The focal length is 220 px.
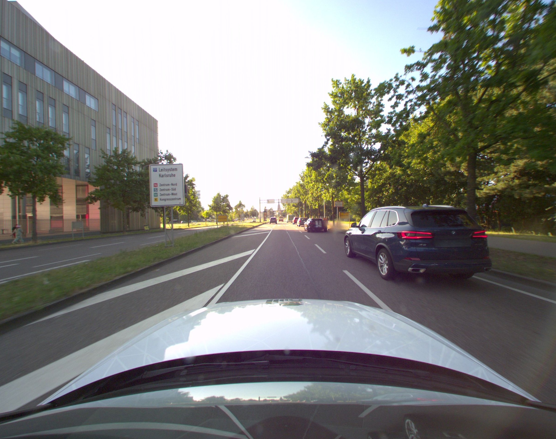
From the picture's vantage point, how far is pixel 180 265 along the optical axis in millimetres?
7241

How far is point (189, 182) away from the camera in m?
40.3

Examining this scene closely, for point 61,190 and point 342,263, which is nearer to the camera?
point 342,263

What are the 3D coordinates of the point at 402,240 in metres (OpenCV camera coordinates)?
(2.51, 0.42, 4.47)

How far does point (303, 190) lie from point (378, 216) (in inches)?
1563

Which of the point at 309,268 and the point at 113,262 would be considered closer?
the point at 309,268

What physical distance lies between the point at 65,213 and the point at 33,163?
19627mm

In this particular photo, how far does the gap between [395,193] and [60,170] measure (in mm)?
32773

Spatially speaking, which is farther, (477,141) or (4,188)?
(4,188)

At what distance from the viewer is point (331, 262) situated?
7.26m

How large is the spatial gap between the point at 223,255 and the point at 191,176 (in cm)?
3492

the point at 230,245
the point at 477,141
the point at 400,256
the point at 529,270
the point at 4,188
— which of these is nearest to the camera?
the point at 400,256

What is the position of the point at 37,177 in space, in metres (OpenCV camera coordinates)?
(-19.50, -3.34, 18.34)

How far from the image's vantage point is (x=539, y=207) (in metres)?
15.2

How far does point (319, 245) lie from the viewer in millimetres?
11494

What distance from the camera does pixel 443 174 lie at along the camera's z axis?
18.6 m

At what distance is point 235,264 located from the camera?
732 cm

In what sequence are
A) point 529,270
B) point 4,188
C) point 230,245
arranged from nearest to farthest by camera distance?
point 529,270 → point 230,245 → point 4,188

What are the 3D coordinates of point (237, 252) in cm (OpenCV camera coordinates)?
(-179, 142, 990)

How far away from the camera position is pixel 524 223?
1721 cm

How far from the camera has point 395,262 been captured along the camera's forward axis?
15.9ft

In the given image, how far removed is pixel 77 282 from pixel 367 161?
18812 mm

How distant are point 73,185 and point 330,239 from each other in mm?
38324
